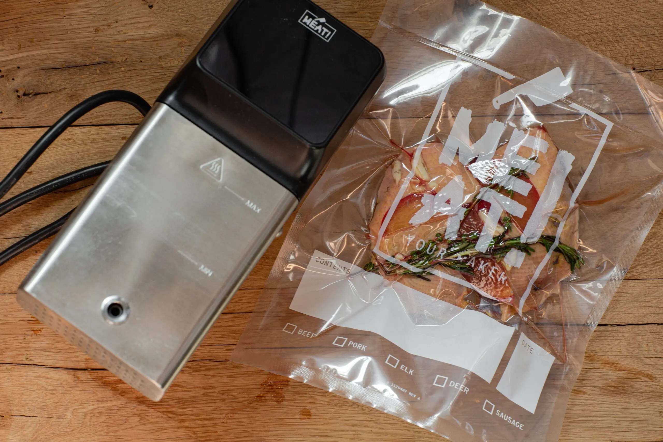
(1) Give an estimate of the distance between the white printed label area at (401, 316) and the rosemary sprig at (467, 252).
Solution: The distance separating the white printed label area at (401, 316) and the rosemary sprig at (467, 252) is roughly 5.8 centimetres.
(2) Does the white printed label area at (401, 316) lie beyond 16 centimetres of the camera?
Solution: yes
(3) In three-dimensional space, how far apart are the stainless steel device body at (164, 246) and the point at (616, 253)?
Solution: As the crow flies, the stainless steel device body at (164, 246) to the point at (616, 253) is 28.2 centimetres.
(4) For this image, determine the depth of the rosemary sprig at (467, 252).
Solution: The estimated depth of the rosemary sprig at (467, 252) from the camera is 34.8 centimetres.
(5) The stainless steel device body at (164, 246) — depth?
Solution: Measured from the camera, the stainless steel device body at (164, 246) is 29.1 centimetres away.
